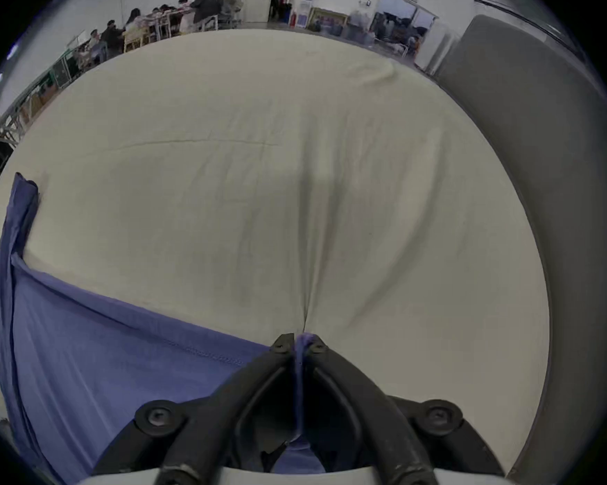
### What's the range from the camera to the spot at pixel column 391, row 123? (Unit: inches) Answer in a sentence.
It's about 8.9 inches away.

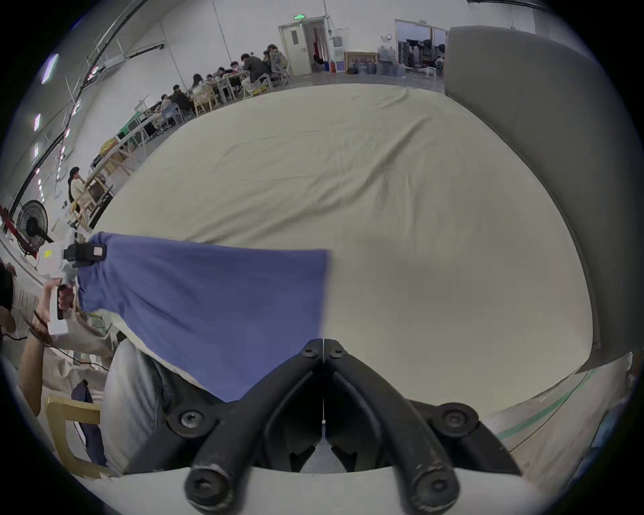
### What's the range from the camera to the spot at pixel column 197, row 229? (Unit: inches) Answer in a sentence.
It's about 12.6 inches away.

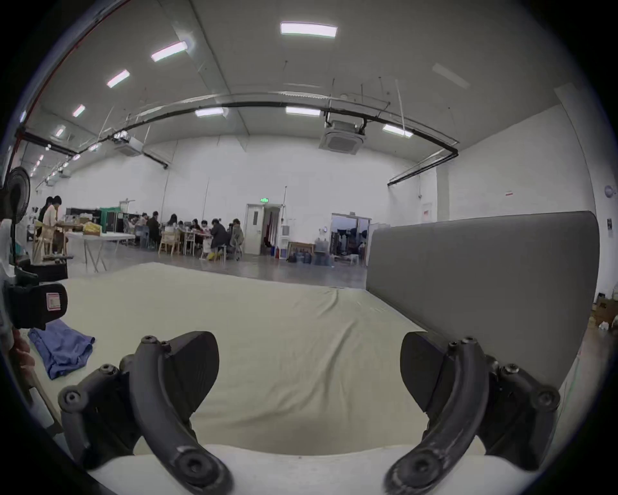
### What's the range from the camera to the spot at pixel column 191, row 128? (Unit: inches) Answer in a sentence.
It's about 227.1 inches away.

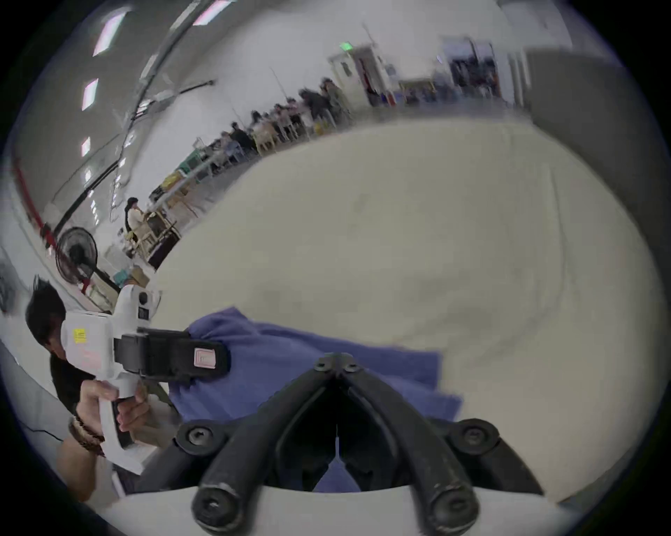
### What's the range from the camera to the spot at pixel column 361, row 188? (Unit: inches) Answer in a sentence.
It's about 20.7 inches away.

